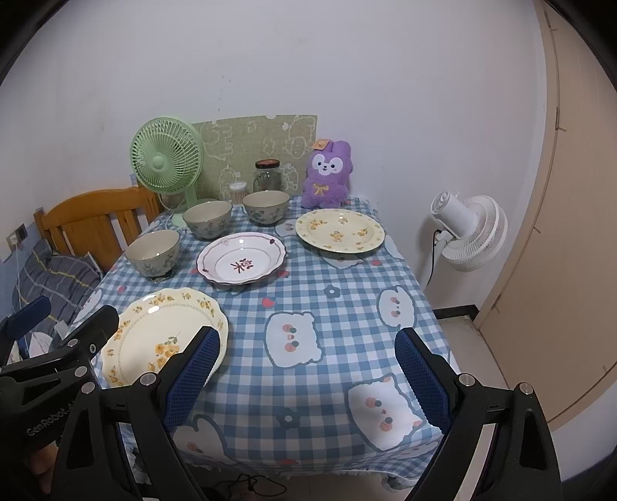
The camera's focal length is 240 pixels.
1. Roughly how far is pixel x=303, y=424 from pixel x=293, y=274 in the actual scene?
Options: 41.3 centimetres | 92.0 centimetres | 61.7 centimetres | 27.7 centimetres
27.7 centimetres
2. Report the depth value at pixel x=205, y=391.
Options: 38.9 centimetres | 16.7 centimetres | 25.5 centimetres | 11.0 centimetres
25.5 centimetres
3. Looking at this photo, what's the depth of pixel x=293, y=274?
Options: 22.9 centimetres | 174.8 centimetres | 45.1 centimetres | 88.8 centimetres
45.1 centimetres
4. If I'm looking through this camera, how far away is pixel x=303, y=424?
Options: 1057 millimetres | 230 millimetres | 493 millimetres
230 millimetres
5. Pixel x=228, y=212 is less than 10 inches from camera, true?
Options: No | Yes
No
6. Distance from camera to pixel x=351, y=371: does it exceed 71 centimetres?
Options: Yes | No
No
